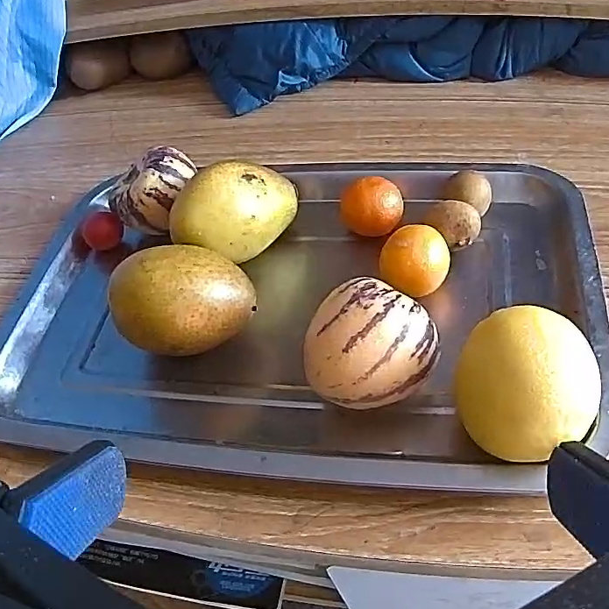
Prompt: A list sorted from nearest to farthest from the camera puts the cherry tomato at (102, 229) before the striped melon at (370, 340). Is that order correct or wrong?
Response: wrong

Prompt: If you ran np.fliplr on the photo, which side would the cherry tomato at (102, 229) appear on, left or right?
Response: right

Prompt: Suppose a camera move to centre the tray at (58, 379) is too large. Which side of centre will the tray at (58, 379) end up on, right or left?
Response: right

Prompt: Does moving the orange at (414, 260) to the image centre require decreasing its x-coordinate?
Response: yes

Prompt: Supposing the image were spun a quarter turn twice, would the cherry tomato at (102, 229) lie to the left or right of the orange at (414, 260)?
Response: right

